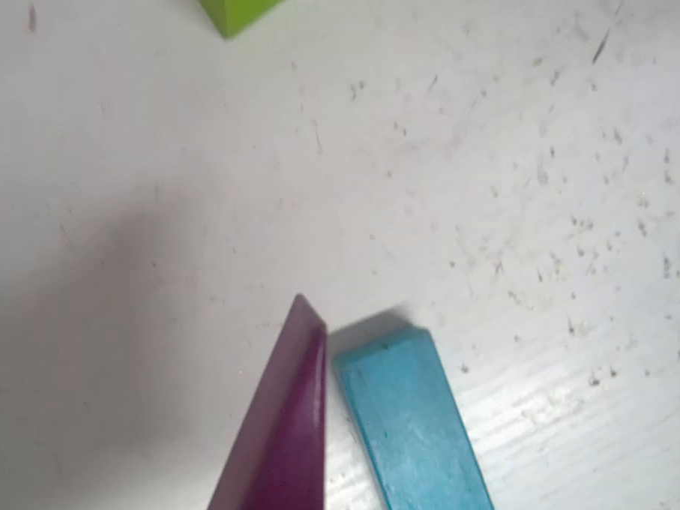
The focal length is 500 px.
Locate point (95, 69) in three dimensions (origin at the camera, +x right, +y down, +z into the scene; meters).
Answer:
(-0.081, -0.057, 0.154)

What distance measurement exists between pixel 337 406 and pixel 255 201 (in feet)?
0.222

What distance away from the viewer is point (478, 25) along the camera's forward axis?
0.180 meters

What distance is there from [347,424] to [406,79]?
107mm

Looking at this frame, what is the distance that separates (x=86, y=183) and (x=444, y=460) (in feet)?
0.448

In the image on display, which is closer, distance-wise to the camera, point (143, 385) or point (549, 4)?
point (143, 385)

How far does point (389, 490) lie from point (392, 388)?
0.092 ft

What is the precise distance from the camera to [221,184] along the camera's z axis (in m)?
0.161

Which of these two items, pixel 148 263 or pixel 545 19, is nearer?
pixel 148 263

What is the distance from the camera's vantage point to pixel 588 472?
7.17 inches

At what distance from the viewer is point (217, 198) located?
0.161m

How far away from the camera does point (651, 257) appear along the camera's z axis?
18.9cm

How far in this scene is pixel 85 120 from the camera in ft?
0.502

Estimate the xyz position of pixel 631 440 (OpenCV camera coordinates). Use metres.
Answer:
(0.091, 0.056, 0.185)

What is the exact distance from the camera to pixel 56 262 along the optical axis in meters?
0.150

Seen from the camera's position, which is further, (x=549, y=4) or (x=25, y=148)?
(x=549, y=4)

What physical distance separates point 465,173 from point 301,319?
10.5 centimetres

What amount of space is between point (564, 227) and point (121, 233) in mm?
145

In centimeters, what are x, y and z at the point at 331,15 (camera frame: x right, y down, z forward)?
(-0.5, -7.4, 17.0)

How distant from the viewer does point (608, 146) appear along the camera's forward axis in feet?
0.613

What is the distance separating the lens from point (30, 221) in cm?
14.8
